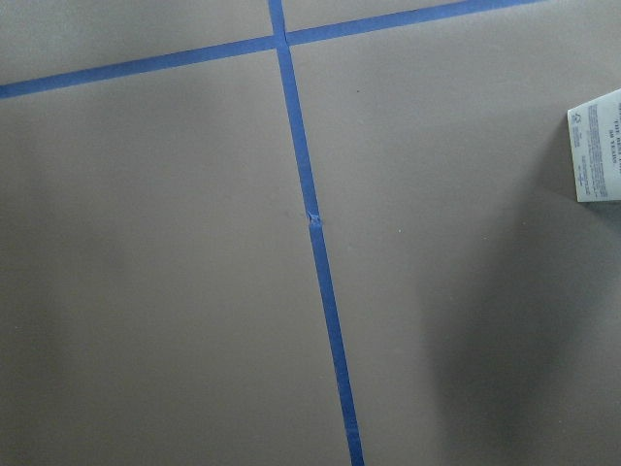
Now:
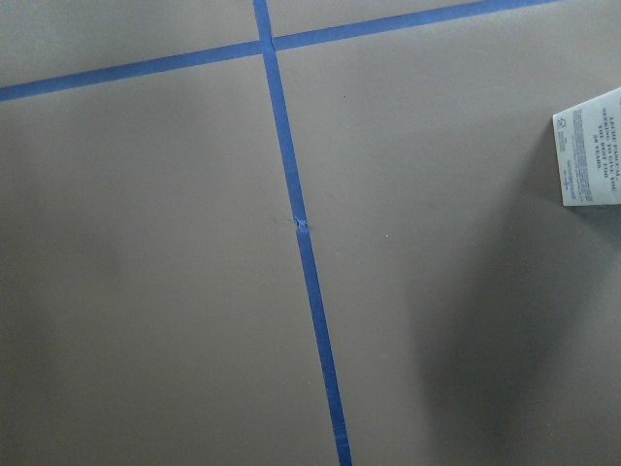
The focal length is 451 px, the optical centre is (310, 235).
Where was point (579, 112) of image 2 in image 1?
[595, 107]
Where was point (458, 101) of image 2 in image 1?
[472, 96]
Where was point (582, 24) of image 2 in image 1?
[598, 19]
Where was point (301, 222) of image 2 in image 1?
[313, 217]
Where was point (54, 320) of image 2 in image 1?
[69, 313]
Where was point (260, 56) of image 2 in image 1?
[274, 51]
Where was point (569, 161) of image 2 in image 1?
[583, 157]
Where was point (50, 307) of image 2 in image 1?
[65, 299]
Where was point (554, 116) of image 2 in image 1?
[569, 111]
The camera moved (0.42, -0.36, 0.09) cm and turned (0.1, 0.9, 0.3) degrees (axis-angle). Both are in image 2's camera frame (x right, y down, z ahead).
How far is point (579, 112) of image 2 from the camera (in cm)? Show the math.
In image 1: (595, 107)
Lens distortion: small
With the camera's turn undone = (595, 107) rotated by (-0.1, -0.9, -0.3) degrees = (584, 108)
Disparity in x = 584 - 579 = 5 px, too small to triangulate
Depth by eye ~ 30.7 cm
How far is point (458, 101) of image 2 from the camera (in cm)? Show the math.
In image 1: (472, 96)
Lens distortion: small
With the camera's turn undone = (472, 96) rotated by (-0.1, -0.9, -0.3) degrees = (463, 97)
Disparity in x = 463 - 458 = 5 px, too small to triangulate
Depth by eye ~ 33.8 cm
